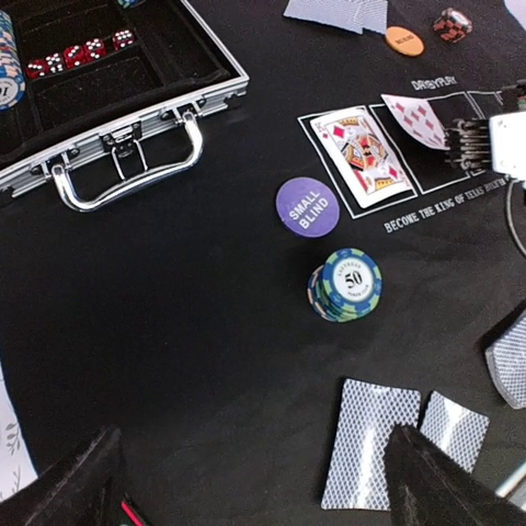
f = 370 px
* **the purple chip located at <307, 205> vertical offset from gripper line, gripper frame:** 0.9 cm up
* **tool tip to the orange chip located at <402, 41> along axis:** 36.9 cm
* **in-plane offset from the gripper's centerline to the orange chip located at <402, 41>:** 16.9 cm right / 15.9 cm up
* **range to the purple chip located at <307, 205>:** 26.0 cm
* **side offset from the fingertips to the purple chip located at <307, 205>:** 3.6 cm right
